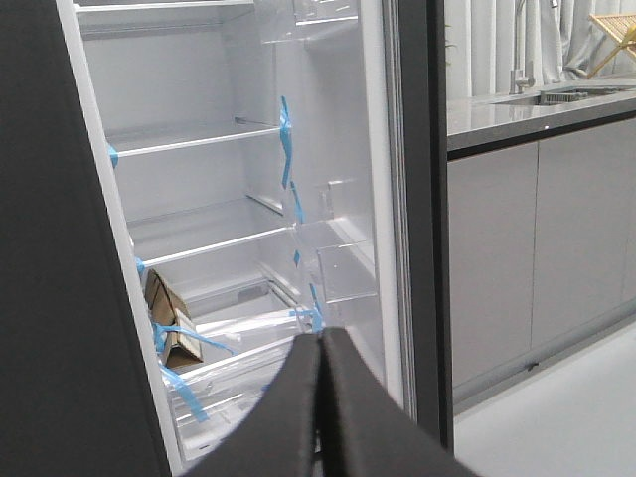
**Question:** Determine whether the counter at (x=537, y=229) is located at a distance greater than 0.8 metres from the camera.
**Answer:** yes

**Question:** Looking at this photo, is pixel (x=299, y=441) farther from the camera than pixel (x=533, y=277)?
**Answer:** no

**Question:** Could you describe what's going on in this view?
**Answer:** A tall, dark-sided refrigerator stands open and mostly empty, with strips of blue tape still on its shelves and some brown cardboard packing inside. To the right, a run of light grey cabinets sits under a stone-like worktop with a sink and faucet. A dark, blurry shape pokes up from the bottom edge of the picture.

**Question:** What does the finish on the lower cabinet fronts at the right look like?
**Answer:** Plain and smooth, light grey

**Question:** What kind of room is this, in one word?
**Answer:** Kitchen

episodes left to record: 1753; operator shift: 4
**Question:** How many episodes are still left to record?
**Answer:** 1753 episodes

